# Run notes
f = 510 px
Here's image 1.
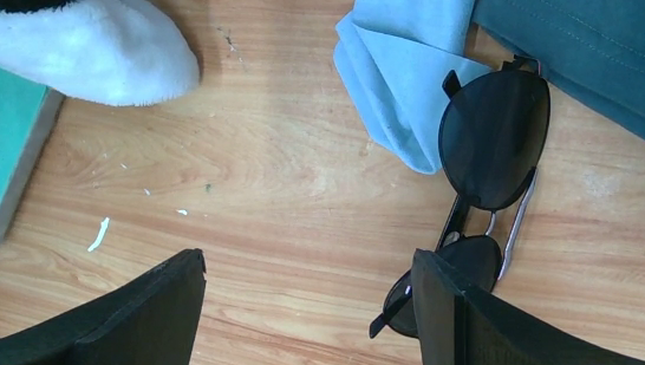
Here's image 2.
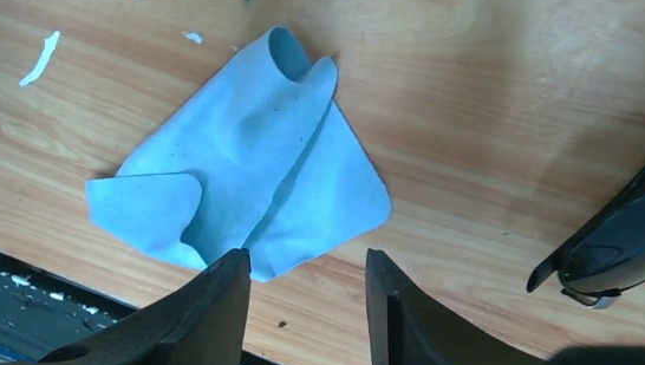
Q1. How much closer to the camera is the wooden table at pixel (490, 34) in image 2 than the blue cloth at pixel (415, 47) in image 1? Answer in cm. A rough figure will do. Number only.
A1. 7

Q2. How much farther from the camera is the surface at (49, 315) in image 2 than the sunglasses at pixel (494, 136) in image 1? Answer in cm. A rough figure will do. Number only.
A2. 6

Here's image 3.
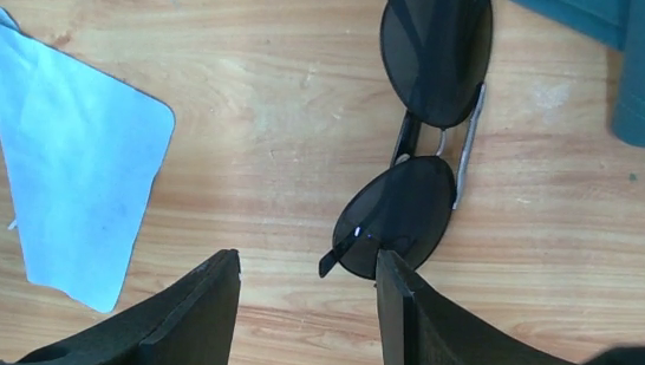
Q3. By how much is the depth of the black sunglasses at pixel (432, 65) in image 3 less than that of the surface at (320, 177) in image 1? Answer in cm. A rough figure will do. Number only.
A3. 6

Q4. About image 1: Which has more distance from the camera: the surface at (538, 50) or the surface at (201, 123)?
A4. surface at (201, 123)

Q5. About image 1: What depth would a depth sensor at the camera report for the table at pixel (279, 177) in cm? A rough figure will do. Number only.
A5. 27

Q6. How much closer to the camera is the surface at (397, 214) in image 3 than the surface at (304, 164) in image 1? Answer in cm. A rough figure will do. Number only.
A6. 5

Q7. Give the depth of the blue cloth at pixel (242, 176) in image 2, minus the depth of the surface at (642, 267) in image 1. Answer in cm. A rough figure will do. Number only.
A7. -3

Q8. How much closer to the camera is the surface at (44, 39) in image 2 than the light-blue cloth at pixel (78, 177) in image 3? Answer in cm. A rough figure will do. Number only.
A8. 8

